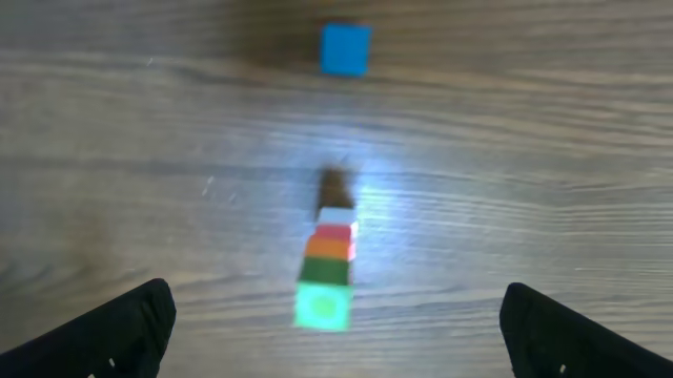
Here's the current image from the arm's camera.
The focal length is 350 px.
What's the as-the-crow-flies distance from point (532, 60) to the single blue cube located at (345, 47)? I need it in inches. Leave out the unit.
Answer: 5.0
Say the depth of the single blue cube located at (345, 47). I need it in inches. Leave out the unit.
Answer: 7.9
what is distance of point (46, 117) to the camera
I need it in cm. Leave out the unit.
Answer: 24.9
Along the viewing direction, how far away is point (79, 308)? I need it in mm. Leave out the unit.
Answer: 295
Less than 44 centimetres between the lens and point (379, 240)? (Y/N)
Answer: Y
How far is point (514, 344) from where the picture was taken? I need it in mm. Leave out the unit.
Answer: 91
